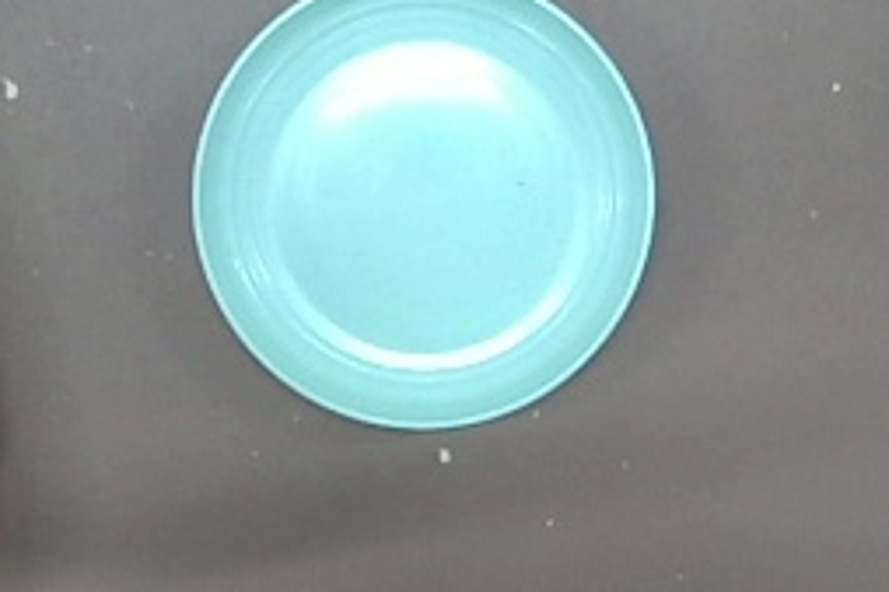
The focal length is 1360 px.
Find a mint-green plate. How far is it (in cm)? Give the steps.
Location: (421, 180)
Edge pixels: (197, 197), (652, 197)
Apparent size = 652 - 197 = 455 px
True size ≈ 19.7 cm
Depth = focal length * true size / apparent size = 1360 * 19.7 / 455 = 58.9 cm
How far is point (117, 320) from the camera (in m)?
0.614
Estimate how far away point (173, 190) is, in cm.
60.7
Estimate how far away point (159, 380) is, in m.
0.618
